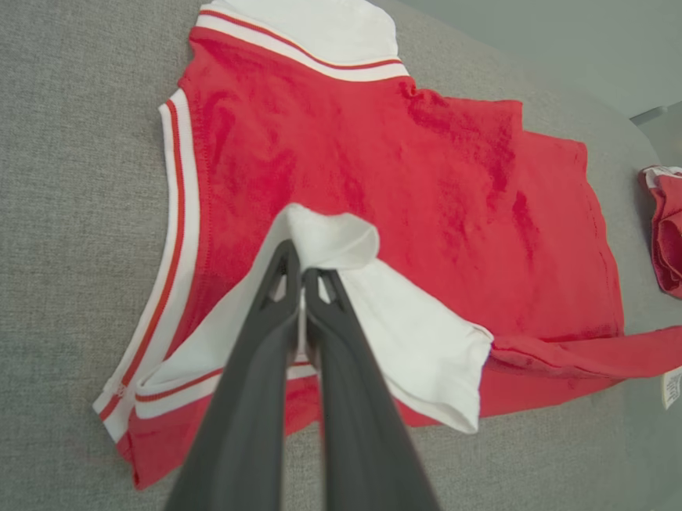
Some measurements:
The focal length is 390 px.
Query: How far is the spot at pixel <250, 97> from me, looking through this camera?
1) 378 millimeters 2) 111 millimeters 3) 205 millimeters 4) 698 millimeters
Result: 3
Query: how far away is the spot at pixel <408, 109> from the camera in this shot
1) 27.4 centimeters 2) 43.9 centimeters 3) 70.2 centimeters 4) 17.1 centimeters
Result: 1
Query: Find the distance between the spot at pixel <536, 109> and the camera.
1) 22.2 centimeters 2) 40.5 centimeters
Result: 2
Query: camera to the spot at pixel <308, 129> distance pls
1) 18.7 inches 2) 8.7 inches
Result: 2
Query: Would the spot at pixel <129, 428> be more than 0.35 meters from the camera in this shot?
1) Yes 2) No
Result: 2
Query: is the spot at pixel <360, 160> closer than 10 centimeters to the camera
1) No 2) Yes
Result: 1
